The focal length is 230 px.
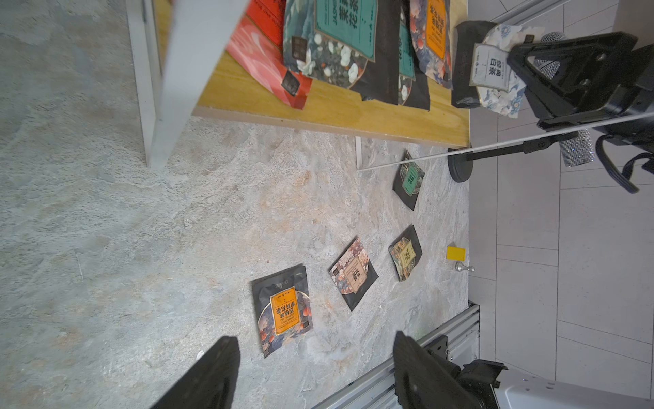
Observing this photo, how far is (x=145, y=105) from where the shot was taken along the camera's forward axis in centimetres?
21.3

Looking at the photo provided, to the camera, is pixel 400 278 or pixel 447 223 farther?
pixel 447 223

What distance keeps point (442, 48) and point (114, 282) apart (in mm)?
347

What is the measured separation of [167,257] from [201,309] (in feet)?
0.207

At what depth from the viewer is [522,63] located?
0.243 m

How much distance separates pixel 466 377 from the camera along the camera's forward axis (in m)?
0.413

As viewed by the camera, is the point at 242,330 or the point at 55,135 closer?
the point at 55,135

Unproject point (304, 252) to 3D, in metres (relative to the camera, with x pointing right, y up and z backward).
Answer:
(-0.018, -0.050, -0.321)

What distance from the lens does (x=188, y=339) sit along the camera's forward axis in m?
0.237

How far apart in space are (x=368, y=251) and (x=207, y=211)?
26.3 centimetres

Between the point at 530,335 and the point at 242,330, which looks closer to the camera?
the point at 242,330

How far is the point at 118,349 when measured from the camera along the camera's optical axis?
206mm

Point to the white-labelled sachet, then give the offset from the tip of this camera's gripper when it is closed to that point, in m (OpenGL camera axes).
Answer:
(492, 66), offset (0.189, 0.200, -0.150)

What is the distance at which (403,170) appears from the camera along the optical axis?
0.442 metres

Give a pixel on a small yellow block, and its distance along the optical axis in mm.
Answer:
[455,253], 560 mm

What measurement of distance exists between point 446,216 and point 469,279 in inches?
10.85

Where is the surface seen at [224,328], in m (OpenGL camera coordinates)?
(-0.105, -0.120, -0.259)

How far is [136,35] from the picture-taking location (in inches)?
8.18

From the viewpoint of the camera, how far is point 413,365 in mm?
75
